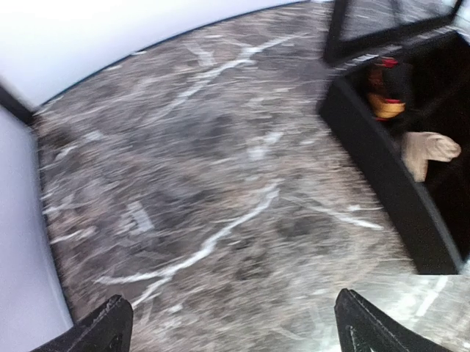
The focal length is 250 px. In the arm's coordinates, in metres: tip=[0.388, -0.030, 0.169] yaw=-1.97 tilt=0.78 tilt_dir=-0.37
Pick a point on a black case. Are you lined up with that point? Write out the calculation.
Black case: at (428, 212)
Where the gripper would land if lowered straight down: (239, 285)
Error right in the picture ≈ 0.178 m
Error up in the picture ≈ 0.049 m
Picture right, in the arm's axes = (cos(yaw), sin(yaw)) = (cos(-1.97), sin(-1.97)) = (-0.389, -0.921)
Picture up, in the arm's axes = (-sin(yaw), cos(yaw)) = (0.921, -0.389)
Move = error right * picture right + error up * picture up = 0.178 * (-0.389, -0.921) + 0.049 * (0.921, -0.389) = (-0.024, -0.183) m
New position = tip + move = (0.388, -0.030) + (-0.024, -0.183) = (0.364, -0.213) m
Distance to move = sqrt((-0.024)^2 + (-0.183)^2) = 0.185 m
Lined up (within 0.02 m)? 0.185 >= 0.02, so no
